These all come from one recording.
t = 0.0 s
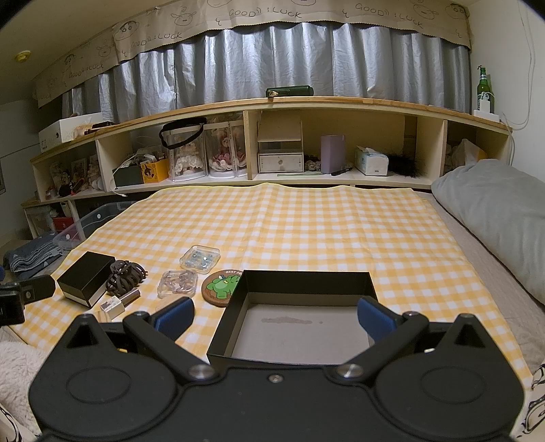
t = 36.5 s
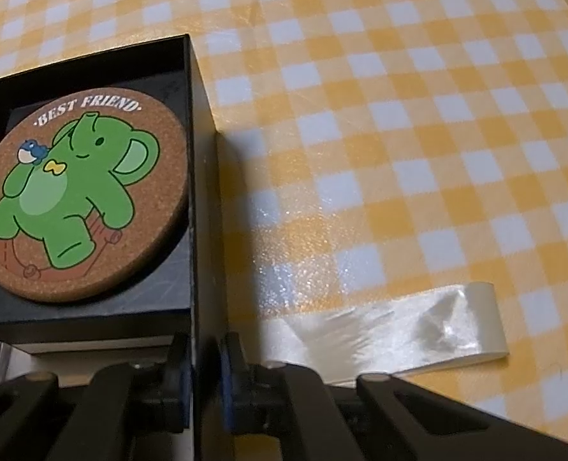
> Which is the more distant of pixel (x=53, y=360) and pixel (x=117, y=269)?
Probably pixel (x=53, y=360).
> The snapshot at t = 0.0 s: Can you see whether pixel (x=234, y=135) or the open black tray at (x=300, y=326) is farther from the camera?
Pixel (x=234, y=135), by depth.
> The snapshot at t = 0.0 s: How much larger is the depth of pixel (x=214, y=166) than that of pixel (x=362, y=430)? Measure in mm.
Around 910 millimetres, I think.
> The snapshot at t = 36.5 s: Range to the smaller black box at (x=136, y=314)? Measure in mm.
The camera is 153 millimetres from the smaller black box at (x=136, y=314).
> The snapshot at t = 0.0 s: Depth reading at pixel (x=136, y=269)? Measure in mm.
Somewhere near 450 millimetres.
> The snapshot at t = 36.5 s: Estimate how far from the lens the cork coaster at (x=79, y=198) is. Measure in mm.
Approximately 164 millimetres.
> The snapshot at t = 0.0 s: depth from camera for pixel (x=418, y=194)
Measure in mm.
Roughly 755 millimetres.
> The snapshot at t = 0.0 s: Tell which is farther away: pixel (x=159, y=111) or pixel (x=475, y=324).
Pixel (x=159, y=111) is further away.
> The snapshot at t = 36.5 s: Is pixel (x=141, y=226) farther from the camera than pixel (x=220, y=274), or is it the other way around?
It would be pixel (x=220, y=274).
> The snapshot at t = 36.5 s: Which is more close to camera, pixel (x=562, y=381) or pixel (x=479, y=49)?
I'd say pixel (x=562, y=381).
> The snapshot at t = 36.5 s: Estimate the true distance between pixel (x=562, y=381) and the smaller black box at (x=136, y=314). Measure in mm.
Roughly 184 millimetres.
